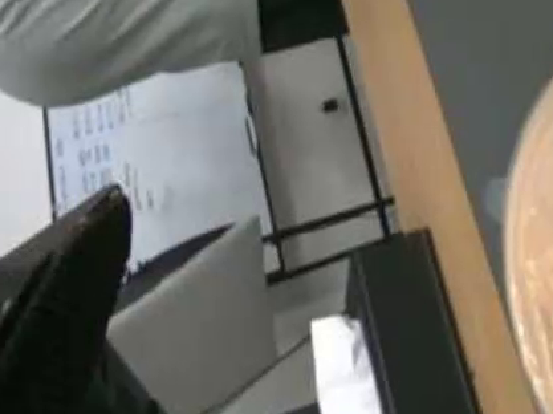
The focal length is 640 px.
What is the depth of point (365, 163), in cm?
351.9
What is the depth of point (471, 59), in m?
0.56
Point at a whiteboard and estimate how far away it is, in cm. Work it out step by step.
Position in the image: (169, 138)
Endpoints: (52, 195), (258, 142)
Size in pixels = √((258 - 52)² + (195 - 142)²) = 213 px
Physical size ≈ 95.8 cm
Distance from the camera = focal length × physical size / size in pixels = 640 × 95.8 / 213 = 287.8 cm
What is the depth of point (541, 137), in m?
0.31
